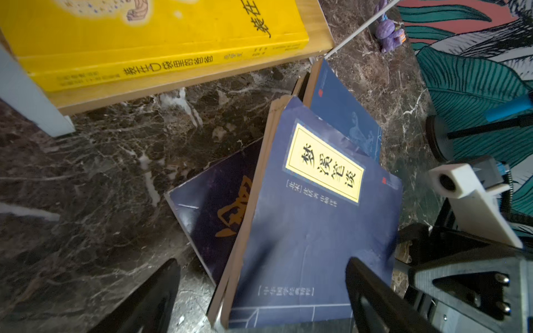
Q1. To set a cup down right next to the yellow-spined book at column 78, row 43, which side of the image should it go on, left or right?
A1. Left.

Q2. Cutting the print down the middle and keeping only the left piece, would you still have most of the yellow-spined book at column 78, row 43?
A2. Yes.

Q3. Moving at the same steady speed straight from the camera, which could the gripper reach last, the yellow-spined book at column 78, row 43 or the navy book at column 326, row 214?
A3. The navy book.

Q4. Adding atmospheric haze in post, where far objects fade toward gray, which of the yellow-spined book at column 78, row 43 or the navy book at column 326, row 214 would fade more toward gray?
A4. The navy book.

